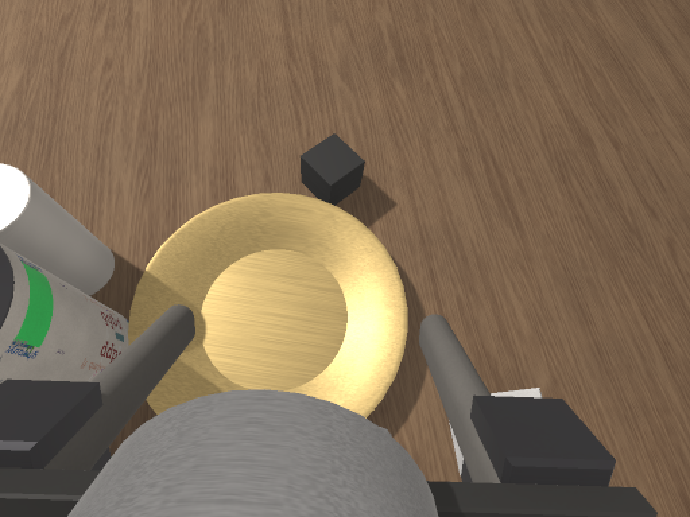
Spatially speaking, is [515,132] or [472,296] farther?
[515,132]

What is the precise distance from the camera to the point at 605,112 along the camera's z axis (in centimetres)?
36.8

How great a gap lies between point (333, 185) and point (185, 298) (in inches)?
4.94

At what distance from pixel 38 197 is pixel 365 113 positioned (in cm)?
24.7

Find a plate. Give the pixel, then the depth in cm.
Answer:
(278, 303), 26.5 cm

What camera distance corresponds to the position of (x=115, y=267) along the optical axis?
270 millimetres

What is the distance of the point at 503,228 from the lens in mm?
308

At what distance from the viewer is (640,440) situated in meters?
0.252

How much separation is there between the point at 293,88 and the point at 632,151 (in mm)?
311

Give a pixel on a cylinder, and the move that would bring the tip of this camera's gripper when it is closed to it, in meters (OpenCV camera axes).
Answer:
(50, 234), offset (-0.142, -0.037, 0.066)

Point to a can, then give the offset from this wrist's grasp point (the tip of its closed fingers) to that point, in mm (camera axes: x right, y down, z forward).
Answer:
[53,326], offset (-109, 4, 24)

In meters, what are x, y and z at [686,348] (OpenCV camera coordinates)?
(0.246, 0.064, 0.280)

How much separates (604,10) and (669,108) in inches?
5.65

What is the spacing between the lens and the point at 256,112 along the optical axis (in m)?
0.334

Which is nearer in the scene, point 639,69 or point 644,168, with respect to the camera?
point 644,168

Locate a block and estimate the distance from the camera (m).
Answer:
(332, 170), 0.276 m

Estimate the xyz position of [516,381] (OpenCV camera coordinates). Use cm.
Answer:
(11.5, 8.3, 26.0)

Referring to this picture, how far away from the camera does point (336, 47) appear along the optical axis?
14.72 inches

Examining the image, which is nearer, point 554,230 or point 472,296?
point 472,296

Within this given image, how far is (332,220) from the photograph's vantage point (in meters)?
0.279

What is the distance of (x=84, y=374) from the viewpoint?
0.193 m
